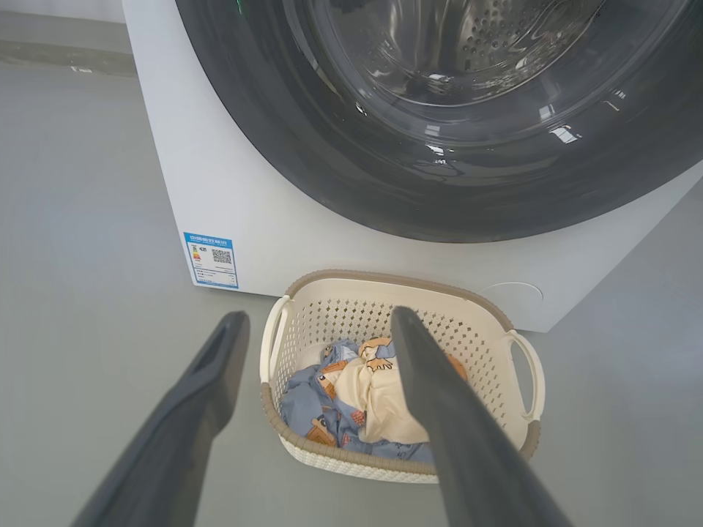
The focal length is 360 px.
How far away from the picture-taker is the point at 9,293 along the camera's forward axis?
0.495 meters

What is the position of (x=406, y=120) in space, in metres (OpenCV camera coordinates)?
(0.055, -0.143, 0.362)

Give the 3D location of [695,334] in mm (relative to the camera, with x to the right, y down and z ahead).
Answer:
(634, 132, 681)

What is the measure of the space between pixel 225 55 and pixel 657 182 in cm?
38.4

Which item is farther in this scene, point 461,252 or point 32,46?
point 32,46

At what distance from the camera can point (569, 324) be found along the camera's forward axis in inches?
25.34

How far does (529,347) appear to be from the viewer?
16.17 inches

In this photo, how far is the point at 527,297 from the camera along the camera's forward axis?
53.3 cm

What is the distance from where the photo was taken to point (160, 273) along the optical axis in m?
0.568

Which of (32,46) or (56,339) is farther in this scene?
(32,46)

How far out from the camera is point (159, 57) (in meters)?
0.298

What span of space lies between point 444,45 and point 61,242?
641 mm

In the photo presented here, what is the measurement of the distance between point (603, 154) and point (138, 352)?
57.8cm

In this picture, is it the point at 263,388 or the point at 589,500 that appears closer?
the point at 263,388

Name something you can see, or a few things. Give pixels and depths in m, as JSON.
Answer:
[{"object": "clothes", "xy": [313, 399], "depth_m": 0.419}, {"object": "door", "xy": [376, 190], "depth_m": 0.359}, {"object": "basket", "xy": [493, 322], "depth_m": 0.458}]

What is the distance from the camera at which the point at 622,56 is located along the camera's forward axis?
1.002ft

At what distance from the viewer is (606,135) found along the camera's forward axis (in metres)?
0.320

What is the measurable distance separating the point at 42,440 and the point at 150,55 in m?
0.439
